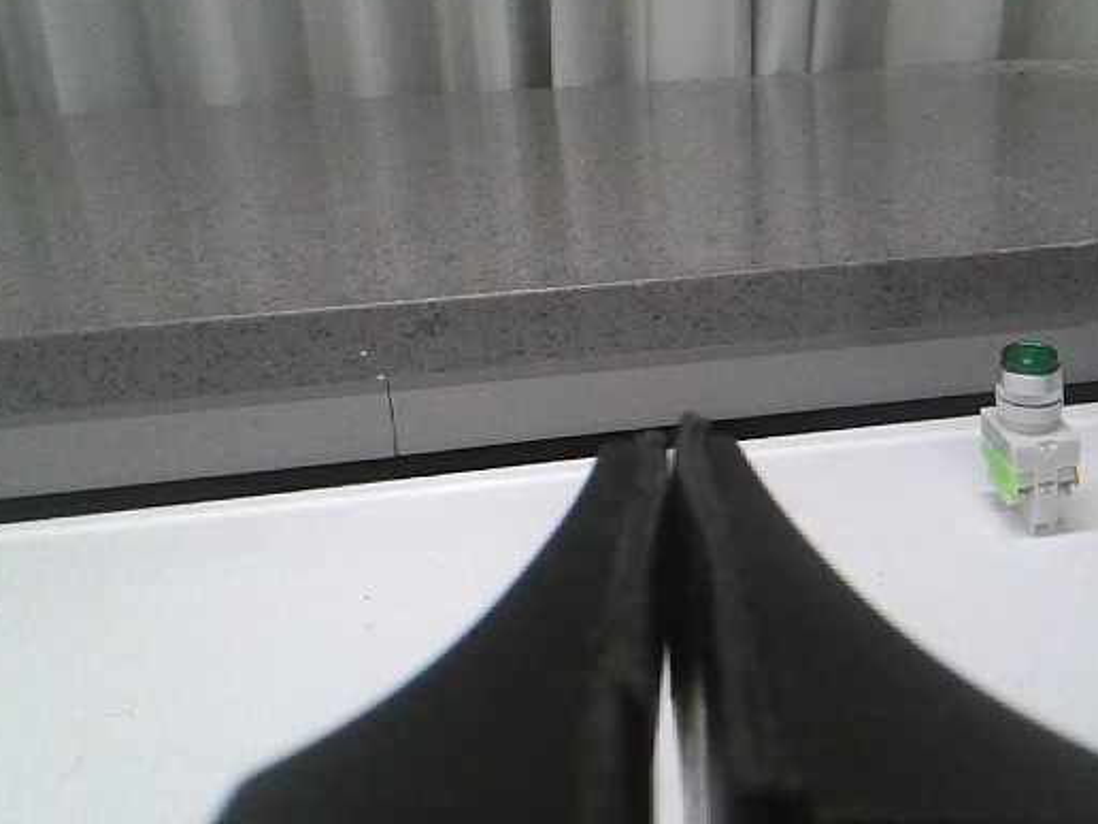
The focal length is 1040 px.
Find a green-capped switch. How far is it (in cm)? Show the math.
Position in the image: (1026, 465)
Edges: (1030, 341), (1030, 533)
Apparent span = 533 - 341 = 192 px
Real span ≈ 8.5 cm
Distance from the camera = focal length * real span / apparent span = 1040 * 8.5 / 192 = 46.0 cm
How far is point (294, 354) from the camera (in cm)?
50.0
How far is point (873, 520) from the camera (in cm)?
48.0
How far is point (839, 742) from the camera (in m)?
0.062
